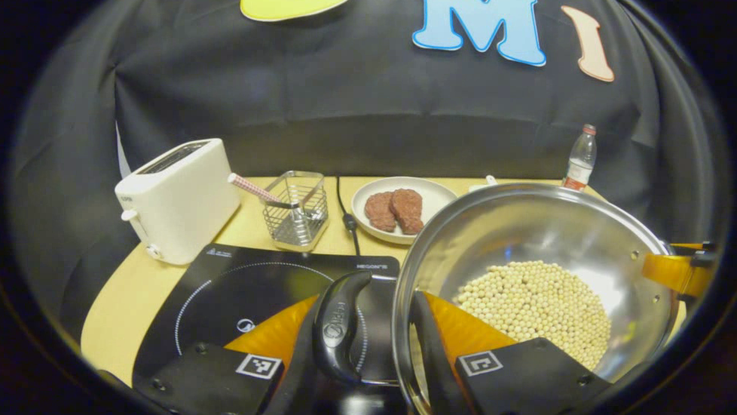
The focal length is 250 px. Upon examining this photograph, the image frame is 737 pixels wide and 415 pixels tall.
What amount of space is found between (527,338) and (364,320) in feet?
0.53

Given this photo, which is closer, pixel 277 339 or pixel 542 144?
pixel 277 339

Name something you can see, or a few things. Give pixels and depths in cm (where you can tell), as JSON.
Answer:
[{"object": "black induction cooktop", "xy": [237, 290], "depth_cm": 24.4}, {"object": "white toaster", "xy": [177, 200], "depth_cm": 29.7}, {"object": "steel pot", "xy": [531, 241], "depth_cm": 21.9}, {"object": "wire basket", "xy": [298, 211]}, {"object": "cord", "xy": [350, 222]}]

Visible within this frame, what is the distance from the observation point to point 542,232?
21.6 centimetres

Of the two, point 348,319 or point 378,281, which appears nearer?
point 348,319

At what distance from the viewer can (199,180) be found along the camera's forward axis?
35.0 cm

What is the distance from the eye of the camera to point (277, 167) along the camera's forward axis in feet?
1.99

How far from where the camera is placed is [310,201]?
380 mm

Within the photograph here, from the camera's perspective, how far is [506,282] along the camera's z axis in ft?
0.66

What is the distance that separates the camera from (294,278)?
0.27 m

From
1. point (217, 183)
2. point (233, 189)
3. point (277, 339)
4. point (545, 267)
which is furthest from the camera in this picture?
point (233, 189)

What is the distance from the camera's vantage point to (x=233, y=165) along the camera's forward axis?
0.59 m

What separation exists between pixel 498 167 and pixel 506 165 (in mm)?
24

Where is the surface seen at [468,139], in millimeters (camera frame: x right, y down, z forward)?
(250, -187, 541)

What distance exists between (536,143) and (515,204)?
0.49m

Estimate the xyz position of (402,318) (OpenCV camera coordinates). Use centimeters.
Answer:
(1.9, 7.0, 11.9)

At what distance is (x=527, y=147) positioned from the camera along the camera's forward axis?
1.758ft

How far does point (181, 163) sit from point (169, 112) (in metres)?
0.38
